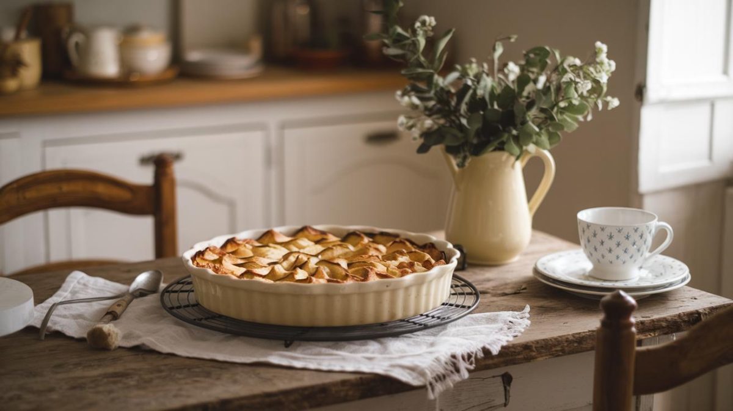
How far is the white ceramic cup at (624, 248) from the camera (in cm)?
189.1
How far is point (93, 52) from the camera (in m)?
2.92
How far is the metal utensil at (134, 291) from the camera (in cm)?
187.5
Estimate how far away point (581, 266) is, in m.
1.94
